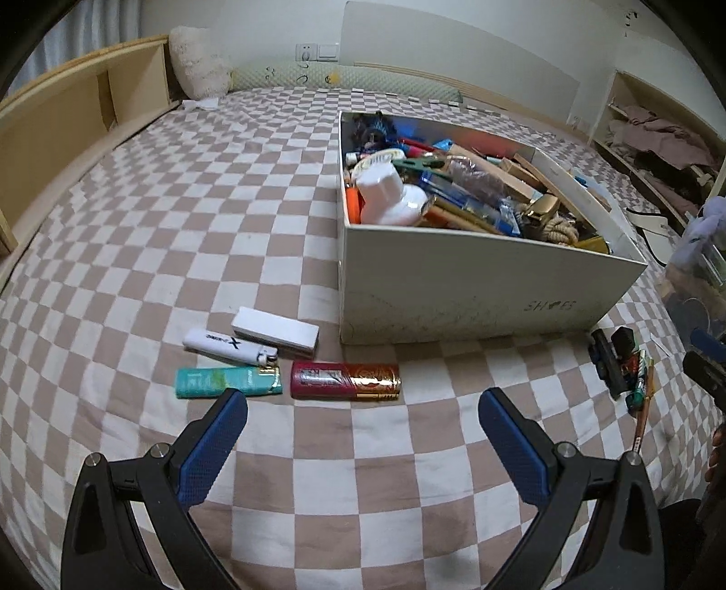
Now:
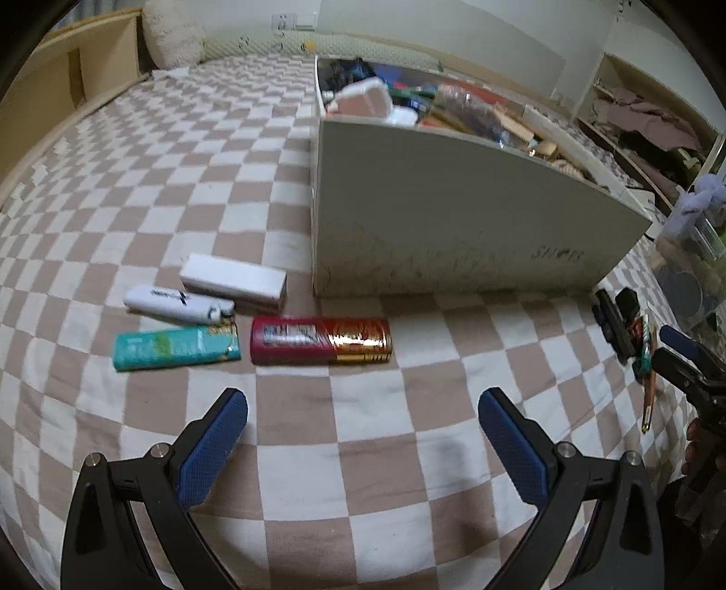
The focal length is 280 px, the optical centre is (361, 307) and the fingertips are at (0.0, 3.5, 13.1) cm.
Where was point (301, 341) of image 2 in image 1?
[329, 381]
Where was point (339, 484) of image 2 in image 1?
[353, 489]
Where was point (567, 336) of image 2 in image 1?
[558, 376]
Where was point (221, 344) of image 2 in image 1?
[267, 382]
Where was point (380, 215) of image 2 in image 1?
[392, 289]
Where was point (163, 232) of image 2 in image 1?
[210, 279]
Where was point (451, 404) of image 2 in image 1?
[445, 433]
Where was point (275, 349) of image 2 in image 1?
[309, 387]
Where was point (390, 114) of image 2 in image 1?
[403, 196]
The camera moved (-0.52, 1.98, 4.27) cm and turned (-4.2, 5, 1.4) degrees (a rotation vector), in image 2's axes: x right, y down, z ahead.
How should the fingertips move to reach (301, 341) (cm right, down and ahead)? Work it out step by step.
Same point in image 1: (329, 381)
Lens distortion: too large to triangulate
Depth ≈ 13.7 cm
Right of the camera = (x - centre x) * depth / focal length = (301 - 361) * 13.7 / 280 = -2.9 cm
Down from the camera = (y - centre y) * depth / focal length = (341 - 307) * 13.7 / 280 = 1.7 cm
Offset = (right, down, depth) - fingertips = (-2.9, 1.7, 13.7) - (0.0, 3.5, 13.1) = (-2.9, -1.8, 0.6) cm
If I closed now, would that point be between the fingertips? maybe
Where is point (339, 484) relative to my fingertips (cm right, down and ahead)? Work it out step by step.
Same point in image 1: (353, 489)
Lens distortion: too large to triangulate
Depth ≈ 11.2 cm
Right of the camera ≈ -1.0 cm
Down from the camera ≈ 8.3 cm
Offset = (right, down, depth) - fingertips = (-1.0, 8.3, 11.2) - (0.0, 3.5, 13.1) = (-1.0, 4.8, -1.9) cm
If I closed now, would that point be between the fingertips? no
